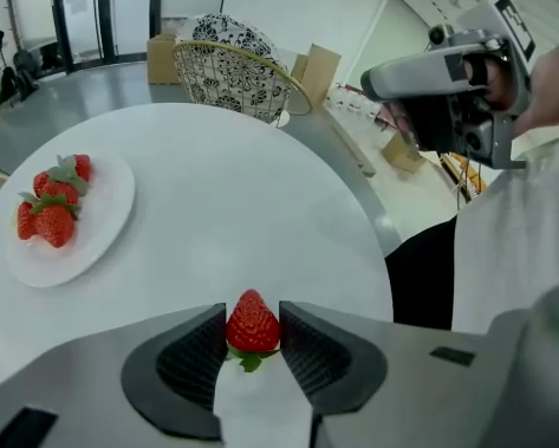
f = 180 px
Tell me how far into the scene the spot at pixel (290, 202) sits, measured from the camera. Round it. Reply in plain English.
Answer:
The depth of the spot at pixel (290, 202) is 19 centimeters.
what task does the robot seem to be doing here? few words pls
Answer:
moving fruit to or from a plate
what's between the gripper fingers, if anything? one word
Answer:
strawberry
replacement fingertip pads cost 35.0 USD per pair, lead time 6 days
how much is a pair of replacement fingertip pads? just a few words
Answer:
35.0 USD per pair
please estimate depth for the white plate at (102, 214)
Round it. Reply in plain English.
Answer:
The range from the camera to the white plate at (102, 214) is 11 centimeters.
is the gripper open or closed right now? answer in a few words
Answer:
closed around an object
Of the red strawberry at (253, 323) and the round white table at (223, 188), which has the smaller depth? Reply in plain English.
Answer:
Of the two, the red strawberry at (253, 323) and the round white table at (223, 188), the one nearest the camera is the red strawberry.
